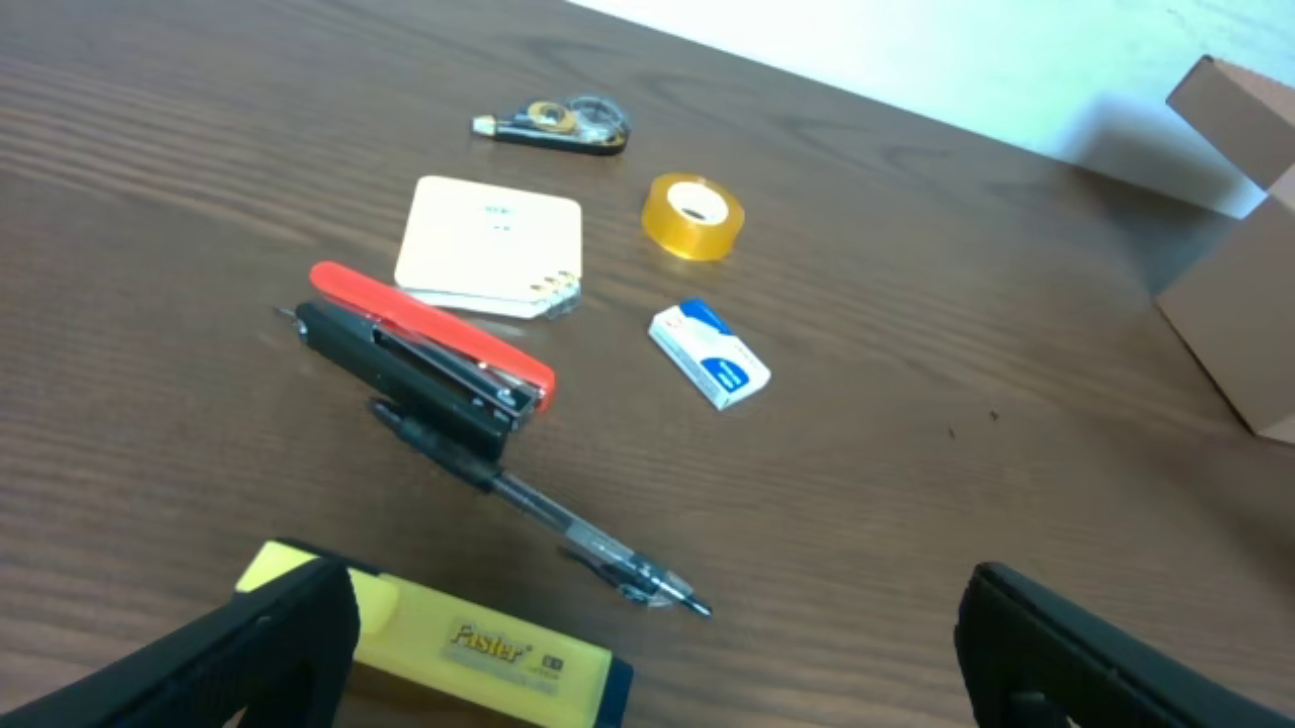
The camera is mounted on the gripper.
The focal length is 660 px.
**Question:** Does the stapler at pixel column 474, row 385 miss out on being the less distant of it and the tape roll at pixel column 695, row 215 from the lens?
A. yes
B. no
**Answer:** B

**Question:** Making a collage where they overlap and the real depth order is kept, which of the stapler or the tape roll goes behind?
A. the stapler
B. the tape roll
**Answer:** B

**Question:** If a robot asked for the leftmost of the stapler and the tape roll picked the stapler, did it make a mistake?
A. yes
B. no
**Answer:** B

